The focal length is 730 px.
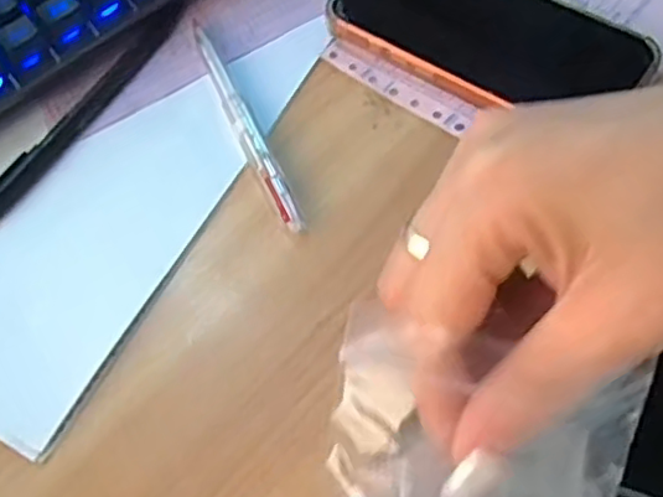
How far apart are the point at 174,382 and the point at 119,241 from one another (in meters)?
0.071

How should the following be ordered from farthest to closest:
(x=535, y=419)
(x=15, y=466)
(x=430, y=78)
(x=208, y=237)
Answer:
(x=430, y=78) → (x=208, y=237) → (x=15, y=466) → (x=535, y=419)

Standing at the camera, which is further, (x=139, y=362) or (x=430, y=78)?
(x=430, y=78)

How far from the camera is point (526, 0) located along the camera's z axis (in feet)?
1.252

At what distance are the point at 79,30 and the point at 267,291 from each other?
0.166m

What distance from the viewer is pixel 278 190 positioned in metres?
0.329

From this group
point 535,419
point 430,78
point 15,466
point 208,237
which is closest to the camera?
point 535,419

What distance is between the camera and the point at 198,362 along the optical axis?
0.300 metres

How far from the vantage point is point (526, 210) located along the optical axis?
15.6cm

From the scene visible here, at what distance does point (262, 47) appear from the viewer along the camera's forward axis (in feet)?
1.231

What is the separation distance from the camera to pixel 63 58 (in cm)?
35.2

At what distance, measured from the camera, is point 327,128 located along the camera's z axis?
0.358 meters

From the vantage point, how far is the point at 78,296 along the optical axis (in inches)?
12.16

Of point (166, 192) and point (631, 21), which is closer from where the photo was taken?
point (166, 192)

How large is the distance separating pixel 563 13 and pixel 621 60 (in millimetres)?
37

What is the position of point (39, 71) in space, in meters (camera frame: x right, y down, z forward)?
(-0.145, -0.088, 0.346)

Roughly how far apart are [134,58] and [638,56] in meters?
0.248

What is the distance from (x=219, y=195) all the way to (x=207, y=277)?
0.135ft

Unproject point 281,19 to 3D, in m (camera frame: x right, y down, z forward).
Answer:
(-0.027, -0.122, 0.386)

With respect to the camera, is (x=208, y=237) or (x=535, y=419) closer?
(x=535, y=419)

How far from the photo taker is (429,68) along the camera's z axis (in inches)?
14.20

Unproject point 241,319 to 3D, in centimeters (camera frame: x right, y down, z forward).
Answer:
(-3.9, 3.0, 30.7)

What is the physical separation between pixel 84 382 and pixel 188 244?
76 mm
